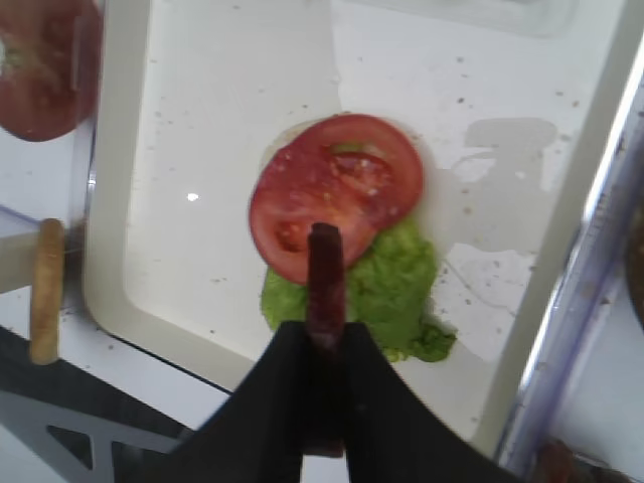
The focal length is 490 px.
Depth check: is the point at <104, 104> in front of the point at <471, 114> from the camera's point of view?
nope
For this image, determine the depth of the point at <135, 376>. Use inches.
13.3 inches
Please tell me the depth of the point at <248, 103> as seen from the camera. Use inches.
10.6 inches
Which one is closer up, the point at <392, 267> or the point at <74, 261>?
the point at <392, 267>
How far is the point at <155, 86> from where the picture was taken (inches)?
11.3 inches
